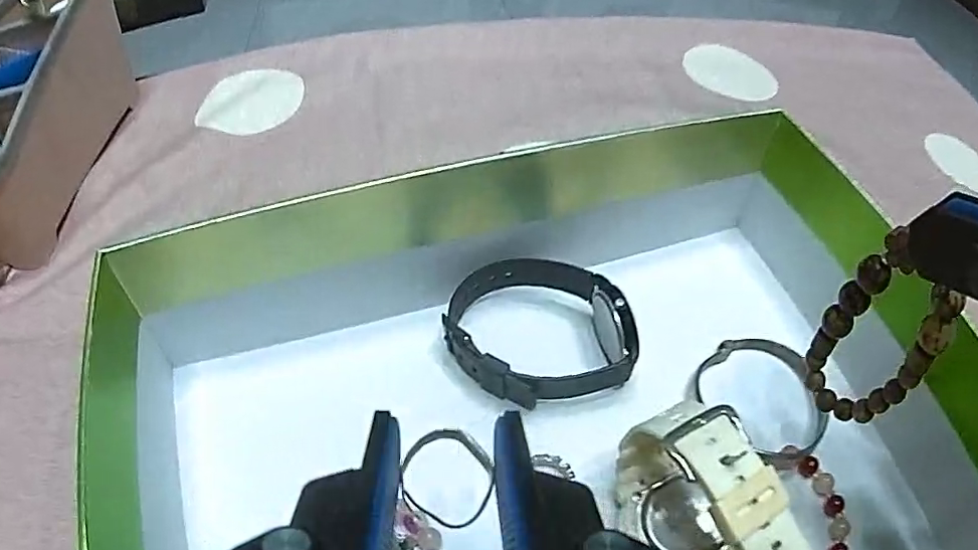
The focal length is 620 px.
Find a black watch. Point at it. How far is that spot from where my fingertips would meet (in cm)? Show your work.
Where the fingertips would meet: at (441, 432), depth ≈ 13.1 cm
Black watch: at (613, 317), depth ≈ 21.8 cm
Forward = object depth − fingertip depth = 21.8 − 13.1 = 8.7 cm
Right of the fingertips ≈ 6.2 cm
Down from the fingertips ≈ -1.8 cm
Straight-line distance = √(forward² + right² + down²) = √(8.7² + 6.2² + (-1.8)²) = 10.8 cm
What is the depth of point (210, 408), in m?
0.22
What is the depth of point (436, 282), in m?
0.24
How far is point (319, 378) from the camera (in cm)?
23.2
